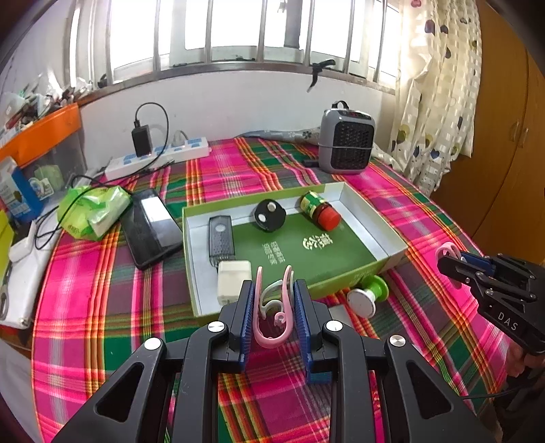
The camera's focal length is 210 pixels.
In a coordinate system for this image where y increases upward, would the black disc get a higher y value than the pink clip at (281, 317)?
Answer:
yes
Sweeping a ruler's edge top-to-bottom across the picture, which object does it meet first, the black disc or the pink clip?
Answer:
the black disc
If a depth map placed the black disc at the distance where the pink clip really is, would the mapped distance for the black disc be too low or too high?
Answer:
too low
